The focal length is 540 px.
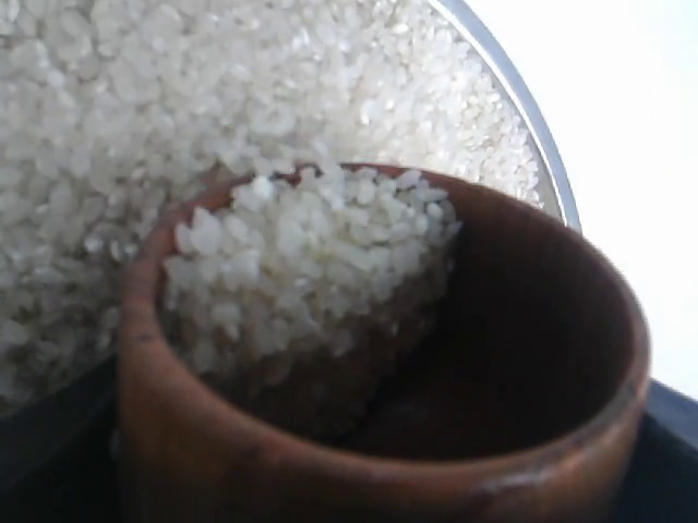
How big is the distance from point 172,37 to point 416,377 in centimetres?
9.0

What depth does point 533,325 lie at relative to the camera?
0.105 meters

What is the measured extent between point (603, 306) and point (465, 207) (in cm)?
3.3

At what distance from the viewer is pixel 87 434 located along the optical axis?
0.075 meters

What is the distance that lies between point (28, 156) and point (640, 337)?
0.358 feet

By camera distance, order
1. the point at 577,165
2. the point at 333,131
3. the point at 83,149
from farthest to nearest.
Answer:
the point at 577,165, the point at 333,131, the point at 83,149

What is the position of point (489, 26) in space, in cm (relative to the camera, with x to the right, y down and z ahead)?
(5.2, -7.9, 20.2)

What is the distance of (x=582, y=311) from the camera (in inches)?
3.76

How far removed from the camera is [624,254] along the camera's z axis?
25.5 cm

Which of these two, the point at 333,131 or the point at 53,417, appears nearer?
the point at 53,417

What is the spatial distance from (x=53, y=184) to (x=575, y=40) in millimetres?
212

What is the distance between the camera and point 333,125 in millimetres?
136

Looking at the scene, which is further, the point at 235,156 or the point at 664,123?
the point at 664,123

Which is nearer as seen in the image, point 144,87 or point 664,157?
point 144,87

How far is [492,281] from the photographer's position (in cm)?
11.1

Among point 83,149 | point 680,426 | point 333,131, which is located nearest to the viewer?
point 680,426

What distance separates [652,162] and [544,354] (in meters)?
0.205

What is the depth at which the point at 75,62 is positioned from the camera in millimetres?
106

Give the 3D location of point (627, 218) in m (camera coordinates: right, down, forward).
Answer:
(0.131, -0.010, 0.255)

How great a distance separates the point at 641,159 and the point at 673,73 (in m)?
0.052

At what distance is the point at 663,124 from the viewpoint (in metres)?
0.269

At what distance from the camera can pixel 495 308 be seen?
11.2 cm

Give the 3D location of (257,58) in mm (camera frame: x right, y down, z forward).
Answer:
(-21, -43, 127)
